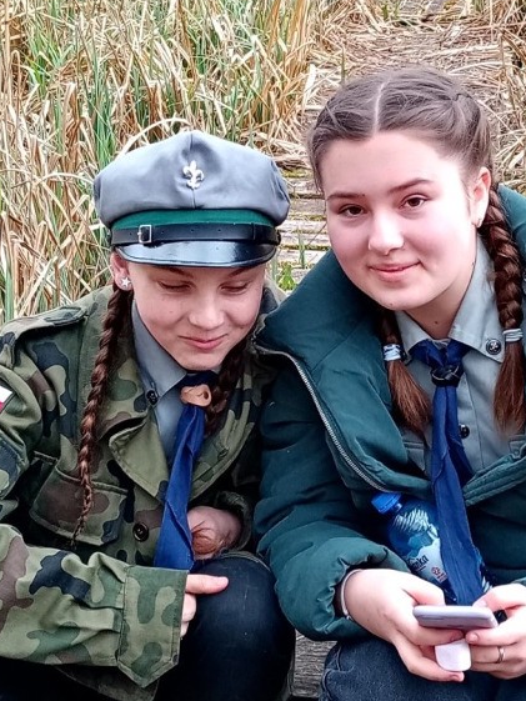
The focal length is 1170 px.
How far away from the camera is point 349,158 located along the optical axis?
1.43 meters

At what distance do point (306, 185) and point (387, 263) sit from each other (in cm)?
211

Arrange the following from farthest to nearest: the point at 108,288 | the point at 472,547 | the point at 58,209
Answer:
the point at 58,209
the point at 108,288
the point at 472,547

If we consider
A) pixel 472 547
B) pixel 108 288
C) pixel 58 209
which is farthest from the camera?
pixel 58 209

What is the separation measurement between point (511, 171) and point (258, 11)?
58.2 inches

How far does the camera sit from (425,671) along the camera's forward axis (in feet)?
4.42

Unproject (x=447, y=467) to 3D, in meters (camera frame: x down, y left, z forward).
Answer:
(0.15, -0.23, 1.44)

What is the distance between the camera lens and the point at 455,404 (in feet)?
4.85

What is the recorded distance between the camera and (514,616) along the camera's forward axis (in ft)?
4.31

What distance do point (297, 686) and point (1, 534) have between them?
0.54m

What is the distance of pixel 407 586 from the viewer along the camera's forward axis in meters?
1.39

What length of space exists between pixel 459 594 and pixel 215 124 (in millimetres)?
2305

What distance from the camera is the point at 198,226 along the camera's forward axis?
5.02 ft

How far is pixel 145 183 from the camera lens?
5.05ft

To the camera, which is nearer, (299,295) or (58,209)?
(299,295)

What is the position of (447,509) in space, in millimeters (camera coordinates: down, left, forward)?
(197, -229, 1438)

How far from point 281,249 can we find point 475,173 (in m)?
1.51

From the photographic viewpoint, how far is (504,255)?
1.48 m

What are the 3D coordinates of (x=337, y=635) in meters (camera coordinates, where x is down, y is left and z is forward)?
(0.36, -0.10, 1.48)

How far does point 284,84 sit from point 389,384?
8.97ft

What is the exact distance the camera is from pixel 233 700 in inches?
62.4

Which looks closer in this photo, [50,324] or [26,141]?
[50,324]

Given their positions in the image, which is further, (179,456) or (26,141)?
(26,141)
